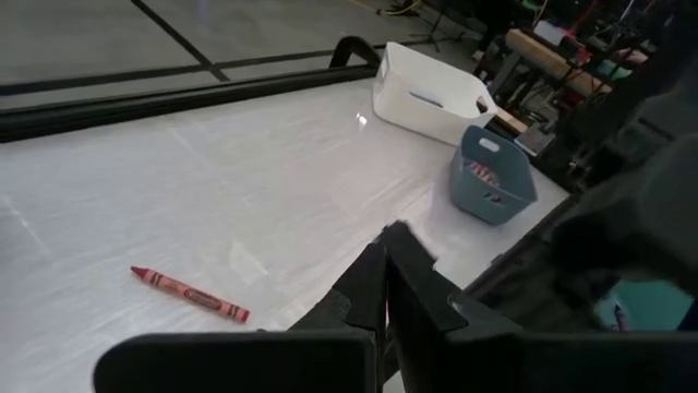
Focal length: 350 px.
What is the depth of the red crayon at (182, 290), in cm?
26.2
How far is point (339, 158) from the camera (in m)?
0.473
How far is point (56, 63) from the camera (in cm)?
149.2
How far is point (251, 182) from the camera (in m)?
0.382
